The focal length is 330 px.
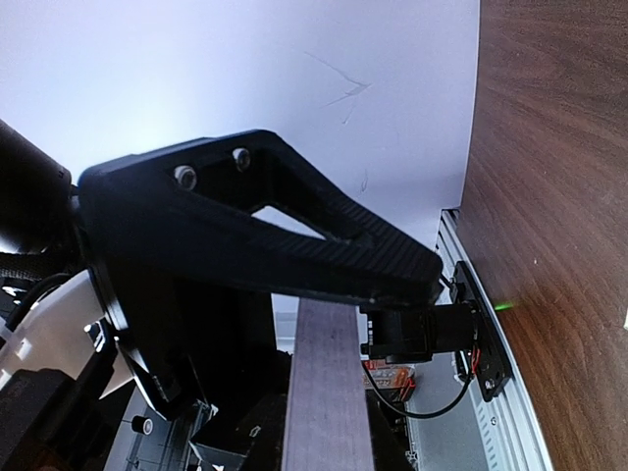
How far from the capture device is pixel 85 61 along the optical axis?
409 millimetres

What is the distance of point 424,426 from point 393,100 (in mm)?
638

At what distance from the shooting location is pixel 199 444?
0.109m

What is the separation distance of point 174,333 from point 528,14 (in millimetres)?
356

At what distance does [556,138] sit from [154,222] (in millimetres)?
287

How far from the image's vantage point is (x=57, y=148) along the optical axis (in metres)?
0.509

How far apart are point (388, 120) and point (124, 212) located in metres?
0.450

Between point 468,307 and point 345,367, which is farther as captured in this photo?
point 468,307

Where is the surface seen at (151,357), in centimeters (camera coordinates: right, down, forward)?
(-5.4, 4.0, 9.4)

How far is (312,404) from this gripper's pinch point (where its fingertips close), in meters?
0.030

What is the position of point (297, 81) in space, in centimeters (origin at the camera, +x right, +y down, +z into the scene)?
(-3.0, -21.4, 43.8)

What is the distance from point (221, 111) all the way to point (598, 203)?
48.1 centimetres

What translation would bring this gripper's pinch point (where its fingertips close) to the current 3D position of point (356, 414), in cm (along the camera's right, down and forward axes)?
(0.7, -1.5, -2.7)

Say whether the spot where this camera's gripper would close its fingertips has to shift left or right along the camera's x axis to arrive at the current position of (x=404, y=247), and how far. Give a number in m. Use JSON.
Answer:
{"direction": "right", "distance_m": 0.017}

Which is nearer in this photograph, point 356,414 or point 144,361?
point 356,414

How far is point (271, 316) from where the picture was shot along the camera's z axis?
15.2 cm

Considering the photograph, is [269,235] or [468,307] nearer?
[269,235]

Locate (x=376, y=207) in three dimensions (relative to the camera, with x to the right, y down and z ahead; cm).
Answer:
(9.6, -4.3, 55.3)

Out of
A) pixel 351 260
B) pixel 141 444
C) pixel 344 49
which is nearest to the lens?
pixel 351 260

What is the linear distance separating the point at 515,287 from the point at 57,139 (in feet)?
2.572

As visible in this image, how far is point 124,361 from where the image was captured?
0.362 feet

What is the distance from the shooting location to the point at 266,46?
0.409m

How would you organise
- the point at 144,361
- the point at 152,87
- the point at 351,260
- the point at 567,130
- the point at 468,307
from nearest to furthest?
the point at 351,260, the point at 144,361, the point at 567,130, the point at 468,307, the point at 152,87

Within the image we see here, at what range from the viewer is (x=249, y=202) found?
0.100 m

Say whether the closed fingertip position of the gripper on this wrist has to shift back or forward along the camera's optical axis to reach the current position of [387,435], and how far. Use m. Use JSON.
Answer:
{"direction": "back", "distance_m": 0.024}

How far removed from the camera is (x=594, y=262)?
0.593 feet

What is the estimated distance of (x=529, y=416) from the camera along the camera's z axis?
24.3 centimetres
